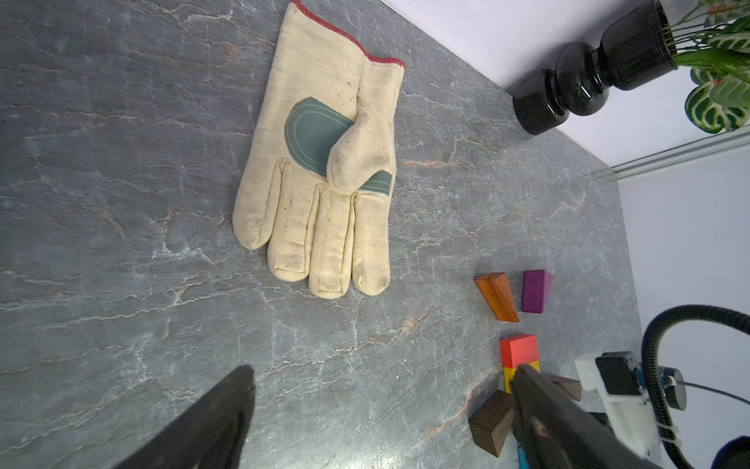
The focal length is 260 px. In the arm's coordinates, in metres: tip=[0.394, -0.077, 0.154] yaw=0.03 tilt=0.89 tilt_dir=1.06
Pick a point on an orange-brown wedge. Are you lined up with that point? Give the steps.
Orange-brown wedge: pixel (497, 296)
Spot straight below the gripper: (285, 340)
Offset right in the image ≈ 0.244 m
Offset up in the image ≈ 0.035 m
Image right, in the arm's axes = (cos(yaw), sin(yaw)) = (cos(0.03), sin(0.03)) = (1.000, 0.030)
Image up, in the arm's axes = (-sin(yaw), cos(yaw)) = (-0.030, 1.000)
Move = offset right · image right + offset up · image up = 0.244 · (1.000, 0.030) + 0.035 · (-0.030, 1.000) = (0.243, 0.042) m
Target = tip + move = (0.394, -0.077) + (0.243, 0.042) = (0.637, -0.035) m
Distance to move = √(0.243² + 0.042²) = 0.247 m
Lined up (within 0.02 m)? 0.247 ≥ 0.02, so no
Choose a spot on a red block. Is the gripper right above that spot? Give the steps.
Red block: pixel (520, 351)
Spot straight below the gripper: (285, 340)
Offset right in the image ≈ 0.289 m
Offset up in the image ≈ -0.028 m
Image right, in the arm's axes = (cos(yaw), sin(yaw)) = (cos(0.03), sin(0.03)) = (1.000, 0.030)
Image up, in the arm's axes = (-sin(yaw), cos(yaw)) = (-0.030, 1.000)
Move = offset right · image right + offset up · image up = 0.289 · (1.000, 0.030) + (-0.028) · (-0.030, 1.000) = (0.290, -0.019) m
Target = tip + move = (0.394, -0.077) + (0.290, -0.019) = (0.684, -0.096) m
Distance to move = √(0.290² + (-0.019)²) = 0.291 m
Lined up (within 0.02 m)? 0.291 ≥ 0.02, so no
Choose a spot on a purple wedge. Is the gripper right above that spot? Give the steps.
Purple wedge: pixel (535, 290)
Spot straight below the gripper: (285, 340)
Offset right in the image ≈ 0.330 m
Offset up in the image ≈ 0.043 m
Image right, in the arm's axes = (cos(yaw), sin(yaw)) = (cos(0.03), sin(0.03)) = (1.000, 0.030)
Image up, in the arm's axes = (-sin(yaw), cos(yaw)) = (-0.030, 1.000)
Move = offset right · image right + offset up · image up = 0.330 · (1.000, 0.030) + 0.043 · (-0.030, 1.000) = (0.329, 0.053) m
Target = tip + move = (0.394, -0.077) + (0.329, 0.053) = (0.723, -0.024) m
Distance to move = √(0.329² + 0.053²) = 0.333 m
Lined up (within 0.02 m)? 0.333 ≥ 0.02, so no
